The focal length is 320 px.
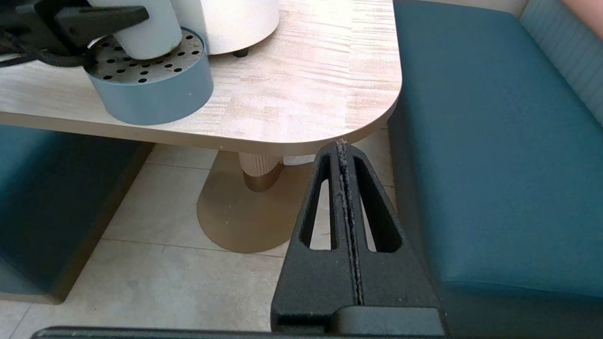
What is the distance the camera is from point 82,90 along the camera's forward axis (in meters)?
0.370

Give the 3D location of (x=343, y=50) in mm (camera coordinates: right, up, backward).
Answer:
(57, 166, -446)

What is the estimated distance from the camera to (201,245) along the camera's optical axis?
1046 mm

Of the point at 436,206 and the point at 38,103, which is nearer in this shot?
the point at 38,103

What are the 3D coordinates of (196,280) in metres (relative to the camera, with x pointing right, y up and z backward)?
(-0.317, -0.333, -0.972)

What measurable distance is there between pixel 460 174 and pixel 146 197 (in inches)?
39.66

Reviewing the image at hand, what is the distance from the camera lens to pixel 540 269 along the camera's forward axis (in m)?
0.561

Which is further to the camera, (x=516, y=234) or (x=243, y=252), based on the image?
(x=243, y=252)

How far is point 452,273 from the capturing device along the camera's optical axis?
1.857ft

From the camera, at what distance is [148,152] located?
1.271 m

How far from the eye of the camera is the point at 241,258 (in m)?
1.021

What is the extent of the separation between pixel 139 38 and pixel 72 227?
80.9 centimetres

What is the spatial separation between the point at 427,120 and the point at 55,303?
44.68 inches

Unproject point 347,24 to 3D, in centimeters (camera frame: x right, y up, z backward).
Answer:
(7.1, 22.7, -49.8)

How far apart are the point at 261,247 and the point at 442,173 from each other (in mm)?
605

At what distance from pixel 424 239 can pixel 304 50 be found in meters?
0.449

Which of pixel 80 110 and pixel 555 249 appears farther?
pixel 555 249

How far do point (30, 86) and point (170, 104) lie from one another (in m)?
0.184

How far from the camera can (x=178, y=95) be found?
329mm

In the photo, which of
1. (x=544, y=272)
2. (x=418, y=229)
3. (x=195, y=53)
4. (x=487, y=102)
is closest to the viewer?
(x=195, y=53)

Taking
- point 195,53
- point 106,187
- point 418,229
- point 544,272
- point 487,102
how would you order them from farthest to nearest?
1. point 106,187
2. point 487,102
3. point 418,229
4. point 544,272
5. point 195,53

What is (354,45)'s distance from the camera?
1.494 feet

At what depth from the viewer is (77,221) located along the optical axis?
36.03 inches
